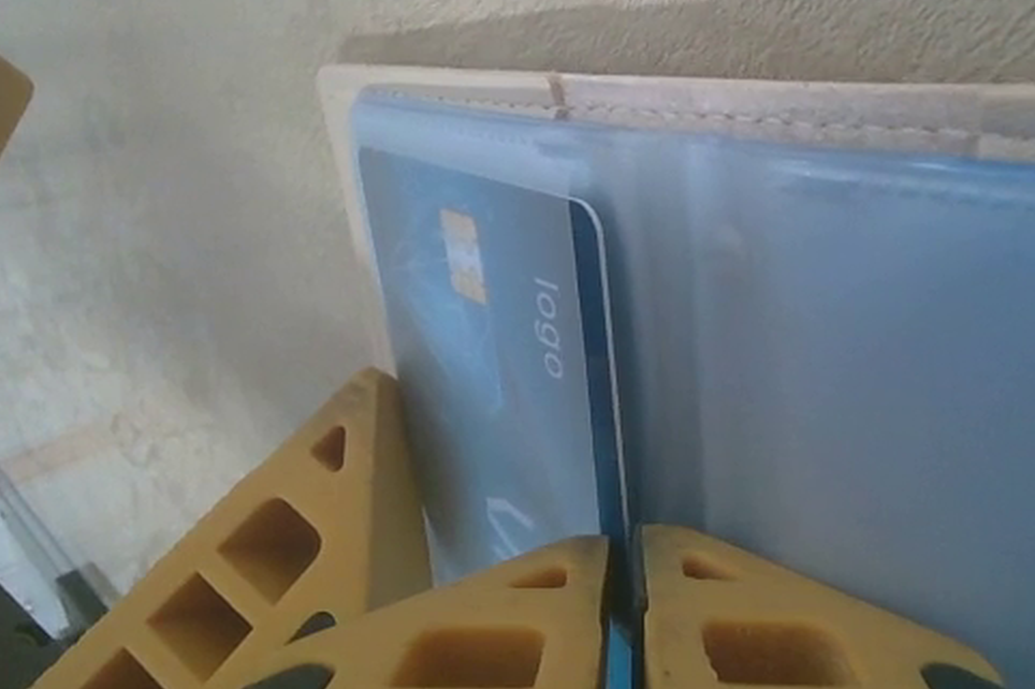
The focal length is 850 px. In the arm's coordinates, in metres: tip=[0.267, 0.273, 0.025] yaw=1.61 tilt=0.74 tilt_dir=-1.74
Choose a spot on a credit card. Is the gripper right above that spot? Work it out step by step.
Credit card: pixel (509, 376)
Where the gripper would land: (680, 529)
Gap right in the image: about -0.023 m
Gap up in the image: about 0.015 m
Image right, in the arm's axes = (cos(yaw), sin(yaw)) = (cos(1.61), sin(1.61)) = (-0.039, 0.999)
Image up, in the arm's axes = (-sin(yaw), cos(yaw)) = (-0.999, -0.039)
Move = gap right * image right + gap up * image up = -0.023 * (-0.039, 0.999) + 0.015 * (-0.999, -0.039) = (-0.014, -0.024) m
Target = tip + move = (0.267, 0.273) + (-0.014, -0.024) = (0.253, 0.249) m
Length of the move = sqrt((-0.014)^2 + (-0.024)^2) = 0.028 m
Lined up (within 0.02 m)? 0.028 >= 0.02, so no
